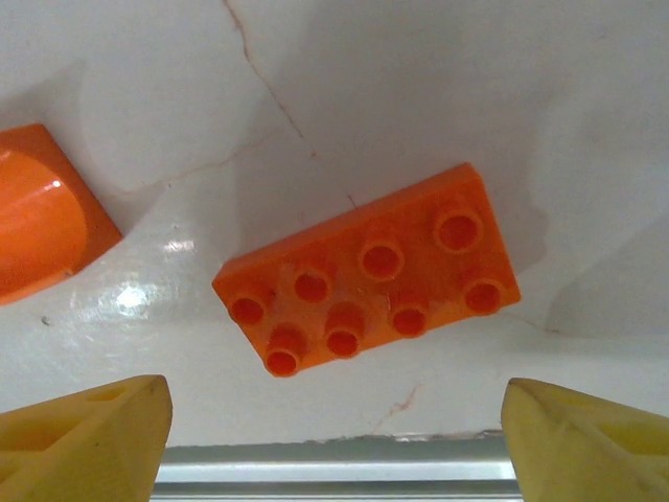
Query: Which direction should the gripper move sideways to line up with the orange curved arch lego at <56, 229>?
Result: left
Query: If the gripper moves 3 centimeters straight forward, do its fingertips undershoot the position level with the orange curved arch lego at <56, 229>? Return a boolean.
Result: false
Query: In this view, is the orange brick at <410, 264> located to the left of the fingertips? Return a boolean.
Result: false
